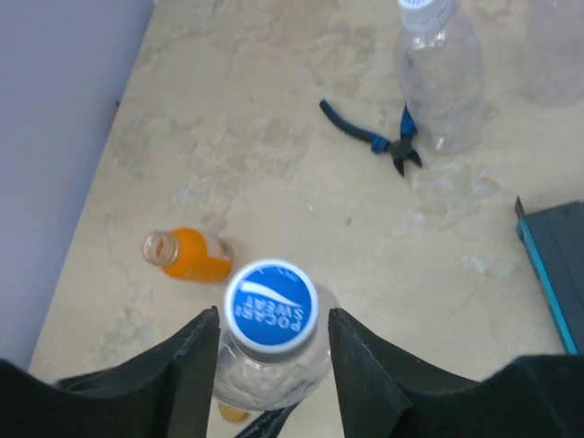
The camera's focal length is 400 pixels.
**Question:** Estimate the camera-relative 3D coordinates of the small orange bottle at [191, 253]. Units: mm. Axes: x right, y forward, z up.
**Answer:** (-101, 452, -34)

